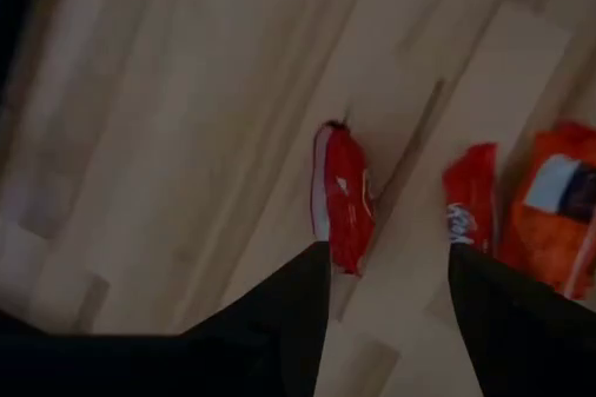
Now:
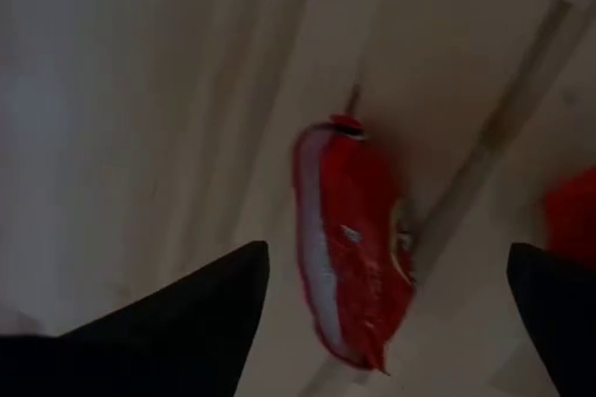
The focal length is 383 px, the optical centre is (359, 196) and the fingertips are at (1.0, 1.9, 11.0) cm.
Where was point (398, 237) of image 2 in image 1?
[366, 189]
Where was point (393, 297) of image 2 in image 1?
[363, 227]
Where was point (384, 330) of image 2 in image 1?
[358, 249]
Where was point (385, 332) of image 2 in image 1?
[359, 251]
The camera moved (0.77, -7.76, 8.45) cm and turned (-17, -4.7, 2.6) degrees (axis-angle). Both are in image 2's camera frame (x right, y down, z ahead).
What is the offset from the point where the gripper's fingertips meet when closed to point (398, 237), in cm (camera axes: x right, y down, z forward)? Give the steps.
Match in image 1: (366, 189)
Lens distortion: small
Without the rotation = (366, 189) rotated by (17, 4.7, -2.6) degrees = (396, 70)
Shift in y = 70 − 237 = -167 px
Pixels from centre = 70 − 196 = -126 px
Depth = (focal length × move down − pixels from centre × move ahead) / shift = (383 × (-7.76) − (-126) × 8.45) / (-167) = (-2972.08 − (-1064.7)) / (-167) = -1907.38 / (-167) = 11.4 cm
Right of the camera = (x − centre x) × depth / focal length = (398 − 359) × 11.4 / 383 = 1.2 cm
Down from the camera = (y − centre y) × depth / focal length = (237 − 196) × 11.4 / 383 = 1.2 cm
From the fingertips = (right, down, depth) − fingertips = (1.2, 1.2, 11.4) − (1.0, 1.9, 11.0) = (0.2, -0.7, 0.4) cm
Would closing now pinch that exact spot? maybe
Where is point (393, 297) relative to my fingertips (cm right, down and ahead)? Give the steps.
Match in image 1: (363, 227)
Lens distortion: small
Without the rotation = (363, 227) rotated by (17, 4.7, -2.6) degrees = (394, 111)
Shift in y = 111 − 297 = -186 px
Pixels from centre = 111 − 196 = -85 px
Depth = (focal length × move down − pixels from centre × move ahead) / shift = (383 × (-7.76) − (-85) × 8.45) / (-186) = (-2972.08 − (-718.25)) / (-186) = -2253.83 / (-186) = 12.1 cm
Right of the camera = (x − centre x) × depth / focal length = (393 − 359) × 12.1 / 383 = 1.1 cm
Down from the camera = (y − centre y) × depth / focal length = (297 − 196) × 12.1 / 383 = 3.2 cm
From the fingertips = (right, down, depth) − fingertips = (1.1, 3.2, 12.1) − (1.0, 1.9, 11.0) = (0.1, 1.3, 1.1) cm
Would closing now pinch that exact spot? maybe
